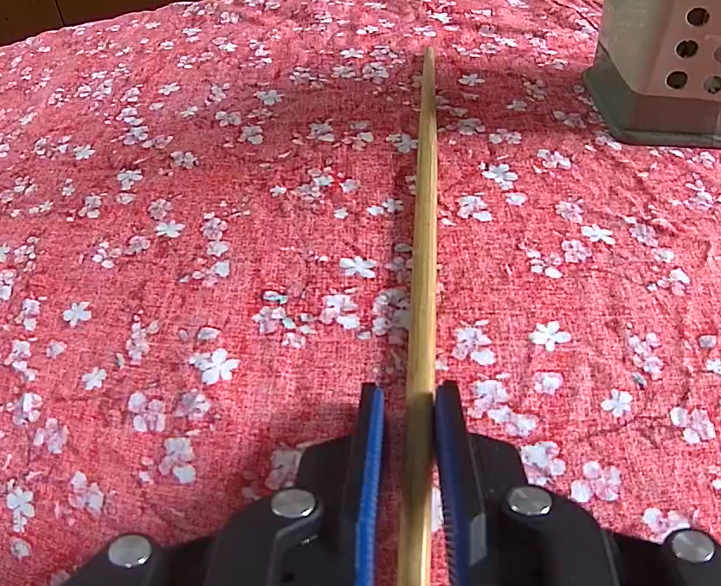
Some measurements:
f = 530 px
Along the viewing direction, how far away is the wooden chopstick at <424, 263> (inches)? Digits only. 6.0
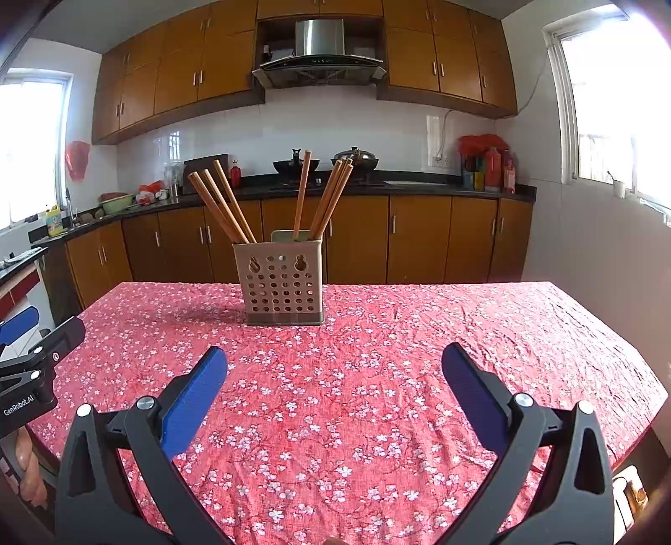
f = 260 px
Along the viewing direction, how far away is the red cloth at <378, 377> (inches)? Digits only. 11.9
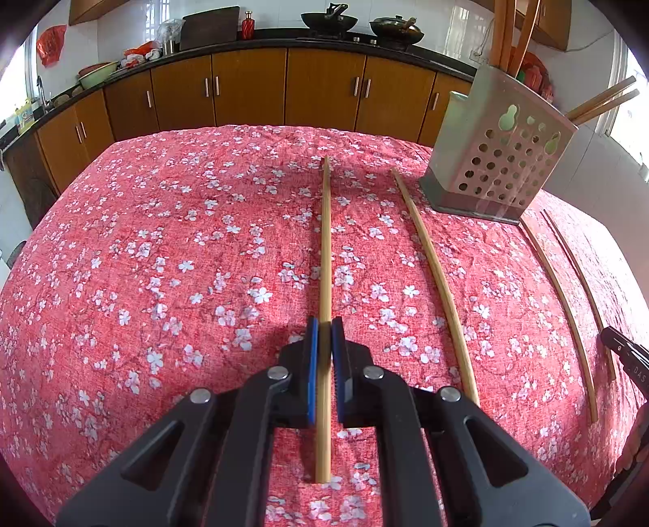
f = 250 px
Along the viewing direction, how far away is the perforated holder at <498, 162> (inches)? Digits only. 6.5
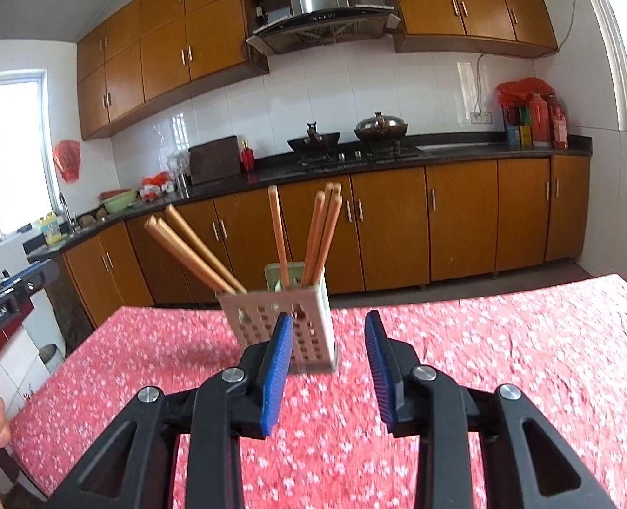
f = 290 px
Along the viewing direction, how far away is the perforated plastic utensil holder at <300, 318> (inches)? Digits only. 13.4
